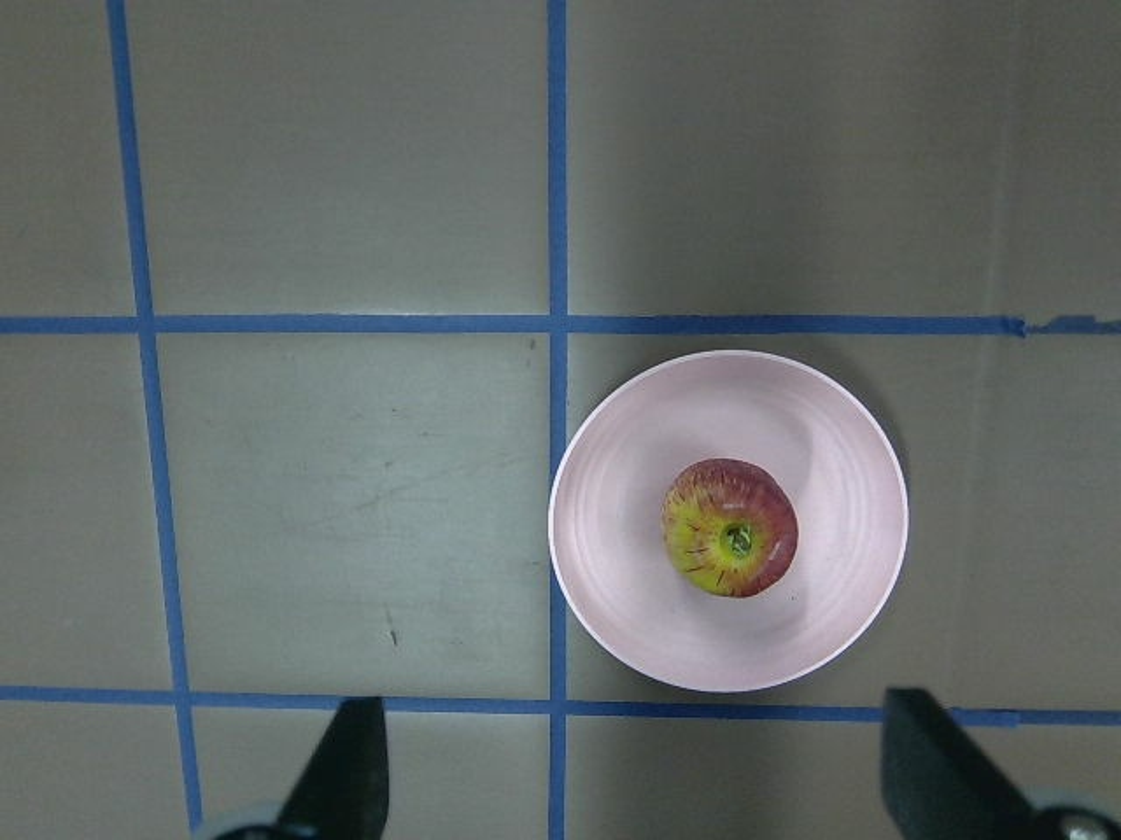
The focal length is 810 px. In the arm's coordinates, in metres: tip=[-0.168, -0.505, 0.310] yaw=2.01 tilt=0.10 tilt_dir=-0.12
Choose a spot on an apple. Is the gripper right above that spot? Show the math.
Apple: at (731, 531)
Where the gripper would land: (614, 424)
Error right in the picture ≈ 0.058 m
Error up in the picture ≈ -0.044 m
Picture right, in the arm's axes = (cos(yaw), sin(yaw)) = (cos(2.01), sin(2.01)) = (-0.425, 0.905)
Picture up, in the arm's axes = (-sin(yaw), cos(yaw)) = (-0.905, -0.425)
Move = error right × picture right + error up × picture up = 0.058 × (-0.425, 0.905) + (-0.044) × (-0.905, -0.425) = (0.015, 0.071) m
Goal = tip + move = (-0.168, -0.505) + (0.015, 0.071) = (-0.153, -0.434) m
Length of the move = √(0.015² + 0.071²) = 0.073 m
Lined up (within 0.02 m)? 0.073 ≥ 0.02, so no
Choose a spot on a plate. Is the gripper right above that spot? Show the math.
Plate: at (613, 580)
Where the gripper would land: (614, 424)
Error right in the picture ≈ -0.001 m
Error up in the picture ≈ -0.096 m
Picture right, in the arm's axes = (cos(yaw), sin(yaw)) = (cos(2.01), sin(2.01)) = (-0.425, 0.905)
Picture up, in the arm's axes = (-sin(yaw), cos(yaw)) = (-0.905, -0.425)
Move = error right × picture right + error up × picture up = -0.001 × (-0.425, 0.905) + (-0.096) × (-0.905, -0.425) = (0.087, 0.040) m
Goal = tip + move = (-0.168, -0.505) + (0.087, 0.040) = (-0.081, -0.465) m
Length of the move = √(0.087² + 0.040²) = 0.096 m
Lined up (within 0.02 m)? 0.096 ≥ 0.02, so no
